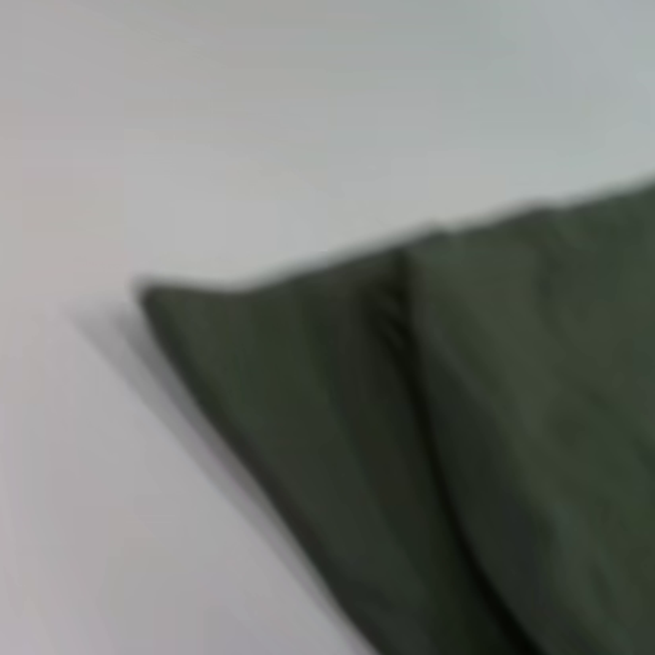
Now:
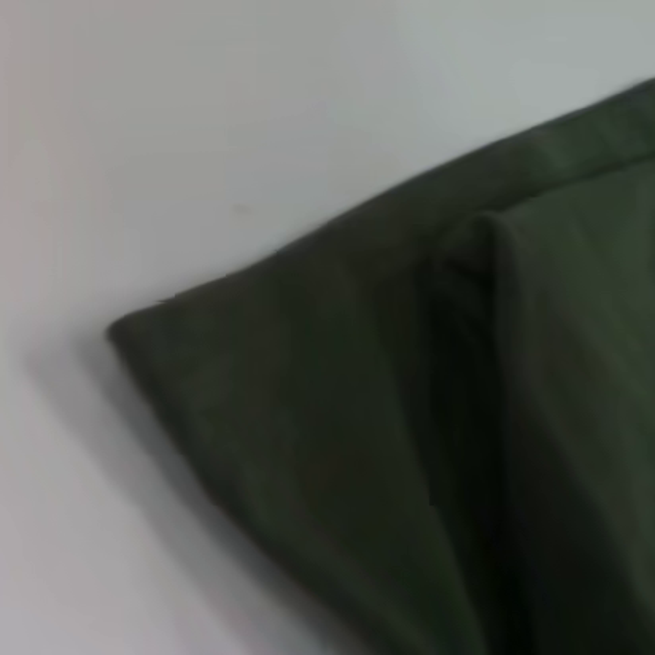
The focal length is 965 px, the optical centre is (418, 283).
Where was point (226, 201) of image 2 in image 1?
[218, 249]
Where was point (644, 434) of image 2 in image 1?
[522, 377]
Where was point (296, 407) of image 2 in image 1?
[269, 362]
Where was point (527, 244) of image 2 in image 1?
[429, 262]
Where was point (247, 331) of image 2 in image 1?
[233, 316]
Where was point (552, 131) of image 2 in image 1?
[455, 226]
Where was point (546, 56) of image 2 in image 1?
[451, 188]
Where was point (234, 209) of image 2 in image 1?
[224, 253]
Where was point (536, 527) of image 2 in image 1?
[444, 429]
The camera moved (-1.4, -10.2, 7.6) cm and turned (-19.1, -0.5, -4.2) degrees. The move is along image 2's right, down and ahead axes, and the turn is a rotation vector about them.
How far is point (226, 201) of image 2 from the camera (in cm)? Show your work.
In image 1: (218, 249)
Lens distortion: small
Corrected for the turn = (218, 249) rotated by (19.1, 0.5, 4.2) degrees = (228, -105)
Shift in y = -105 − 201 = -306 px
Pixels from centre = -105 − 283 = -388 px
Depth = (focal length × move down − pixels from centre × move ahead) ÷ shift = (965 × (-10.2) − (-388) × 7.6) ÷ (-306) = (-9843 − (-2948.8)) ÷ (-306) = -6894.2 ÷ (-306) = 22.5 cm
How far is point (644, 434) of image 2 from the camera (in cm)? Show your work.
In image 1: (522, 377)
Lens distortion: small
Corrected for the turn = (522, 377) rotated by (19.1, 0.5, 4.2) degrees = (538, 59)
Shift in y = 59 − 434 = -375 px
Pixels from centre = 59 − 283 = -224 px
Depth = (focal length × move down − pixels from centre × move ahead) ÷ shift = (965 × (-10.2) − (-224) × 7.6) ÷ (-375) = (-9843 − (-1702.4)) ÷ (-375) = -8140.6 ÷ (-375) = 21.7 cm
